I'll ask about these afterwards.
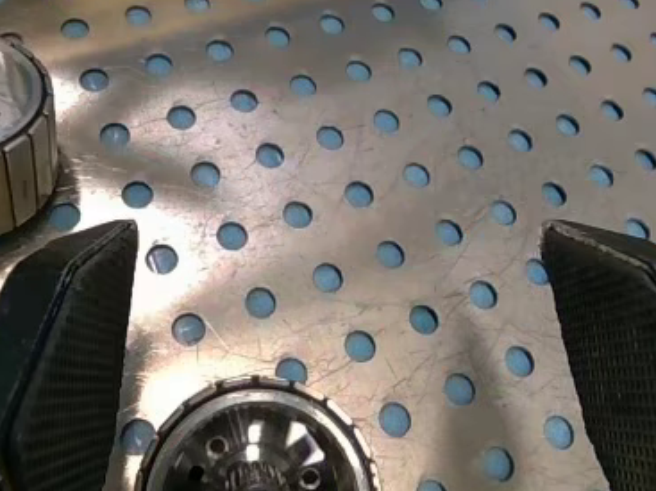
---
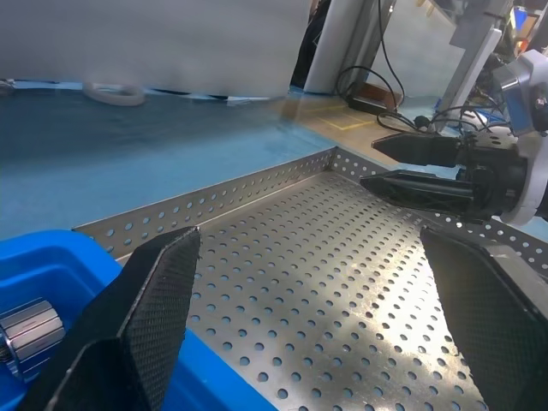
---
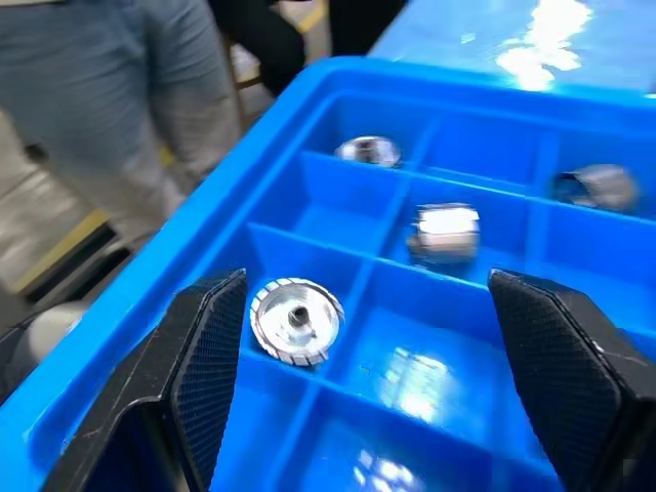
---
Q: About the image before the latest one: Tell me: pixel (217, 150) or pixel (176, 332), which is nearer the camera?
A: Weighing pixel (217, 150) against pixel (176, 332) for camera distance, the nearer is pixel (176, 332).
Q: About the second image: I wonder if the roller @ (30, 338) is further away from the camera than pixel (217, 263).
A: no
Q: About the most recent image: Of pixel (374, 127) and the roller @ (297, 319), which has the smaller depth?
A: Of pixel (374, 127) and the roller @ (297, 319), the one in front from the camera's view is the roller @ (297, 319).
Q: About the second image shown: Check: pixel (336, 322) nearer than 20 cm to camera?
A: no
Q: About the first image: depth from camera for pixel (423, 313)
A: In camera coordinates, pixel (423, 313) has a depth of 15.0 cm.
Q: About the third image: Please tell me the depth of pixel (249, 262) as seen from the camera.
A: The camera sees pixel (249, 262) at a depth of 16.7 cm.
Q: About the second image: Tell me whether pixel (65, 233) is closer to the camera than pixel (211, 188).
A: yes
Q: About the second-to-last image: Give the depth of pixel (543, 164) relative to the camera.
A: The distance between the lens and pixel (543, 164) is 21.2 cm.
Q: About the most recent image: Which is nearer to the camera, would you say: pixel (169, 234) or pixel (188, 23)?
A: For pixel (169, 234) versus pixel (188, 23), closer to the camera is pixel (169, 234).
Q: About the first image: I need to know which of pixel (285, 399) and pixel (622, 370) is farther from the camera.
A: Between pixel (285, 399) and pixel (622, 370), the object deeper in the scene is pixel (285, 399).
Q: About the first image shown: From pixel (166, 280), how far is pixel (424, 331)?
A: Going straight from pixel (166, 280) to pixel (424, 331) covers 5.3 cm.
